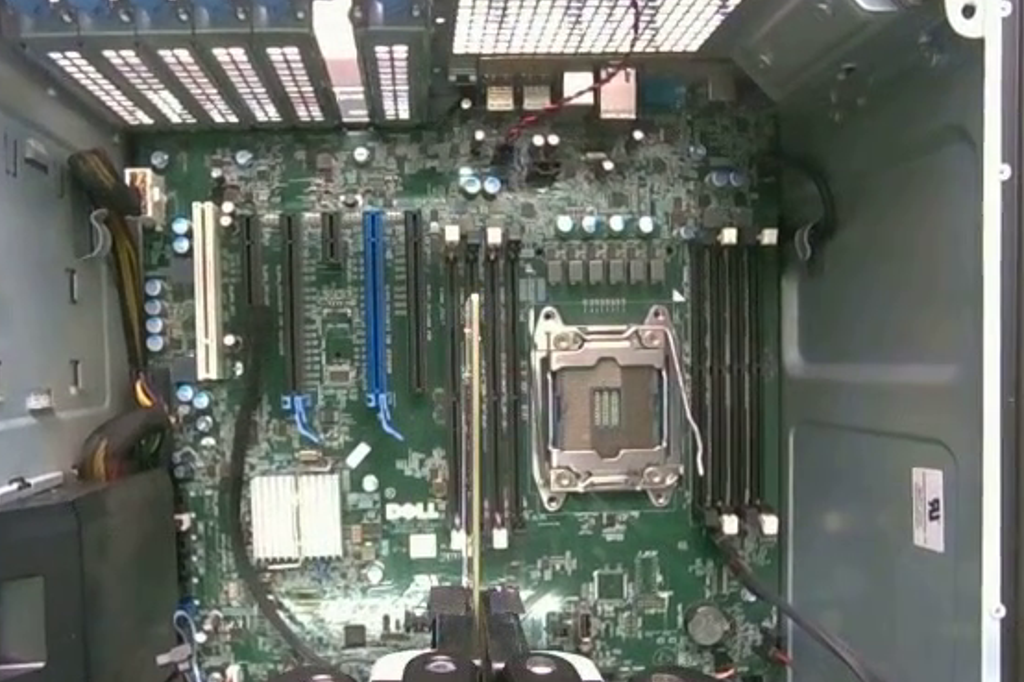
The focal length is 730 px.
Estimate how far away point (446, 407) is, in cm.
36.8
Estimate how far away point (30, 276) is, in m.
0.27
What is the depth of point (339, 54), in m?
0.28
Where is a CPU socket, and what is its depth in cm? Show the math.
Position in the image: (607, 416)
Edge pixels: (605, 326), (609, 490)
Size in the image = √((609 − 605)² + (490 − 326)²) = 164 px
Real size ≈ 8.3 cm
Distance from the camera = focal length × real size / size in the image = 730 × 8.3 / 164 = 36.9 cm
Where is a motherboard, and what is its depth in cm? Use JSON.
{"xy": [512, 350], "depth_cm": 36.7}
